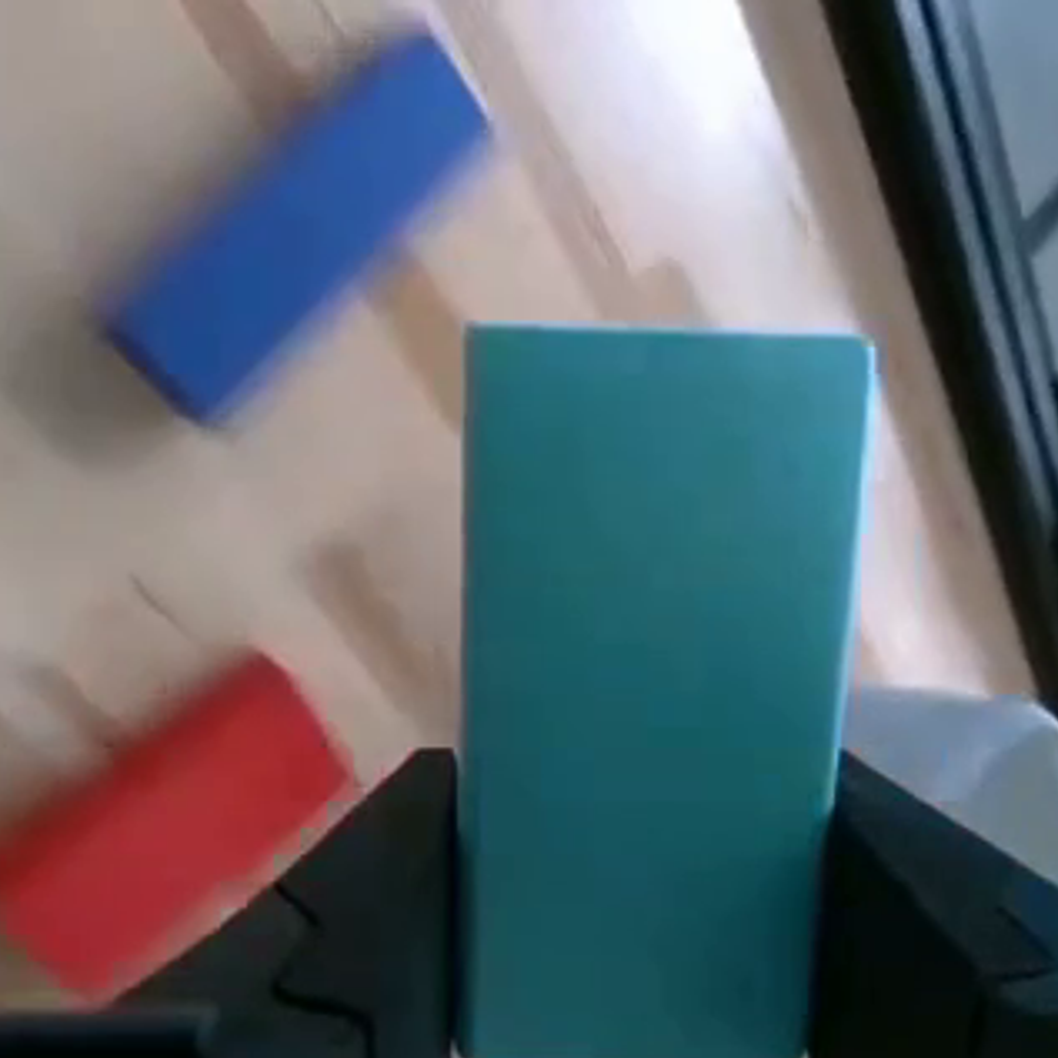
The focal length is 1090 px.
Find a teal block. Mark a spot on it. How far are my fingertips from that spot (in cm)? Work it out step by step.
Where the fingertips would meet: at (615, 789), depth ≈ 10.9 cm
Teal block: at (662, 685), depth ≈ 8.3 cm
Ahead = object depth − fingertip depth = 8.3 − 10.9 = -2.6 cm
Right of the fingertips ≈ 0.1 cm
Down from the fingertips ≈ -1.2 cm
Total distance = √(ahead² + right² + down²) = √((-2.6)² + 0.1² + (-1.2)²) = 2.9 cm
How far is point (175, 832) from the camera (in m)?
0.185
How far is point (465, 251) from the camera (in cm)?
21.5
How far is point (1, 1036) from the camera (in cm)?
3.6
